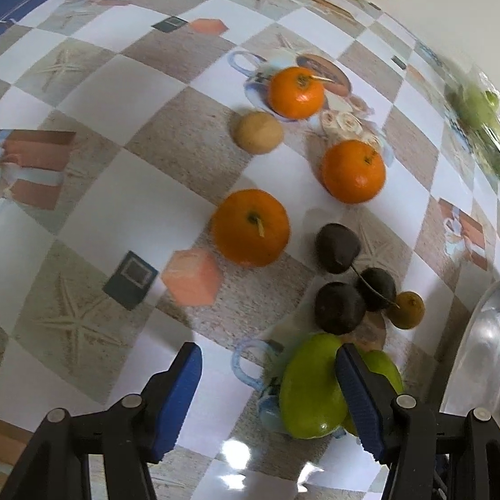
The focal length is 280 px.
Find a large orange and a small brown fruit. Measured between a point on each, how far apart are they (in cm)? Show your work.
Large orange: pixel (251, 225), depth ≈ 11.7 cm
Small brown fruit: pixel (258, 132), depth ≈ 13.3 cm
Gap across the image ≈ 5.5 cm
Depth gap = 13.3 - 11.7 = 1.6 cm
Total distance = sqrt(gap across the image^2 + depth gap^2) = sqrt(5.5^2 + 1.6^2) = 5.7 cm
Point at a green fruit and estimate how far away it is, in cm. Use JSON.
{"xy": [313, 406], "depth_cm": 11.7}
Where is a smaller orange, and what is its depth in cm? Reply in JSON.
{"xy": [296, 96], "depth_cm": 13.8}
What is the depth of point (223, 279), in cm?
14.0
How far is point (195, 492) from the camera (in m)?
0.121
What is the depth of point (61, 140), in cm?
11.4
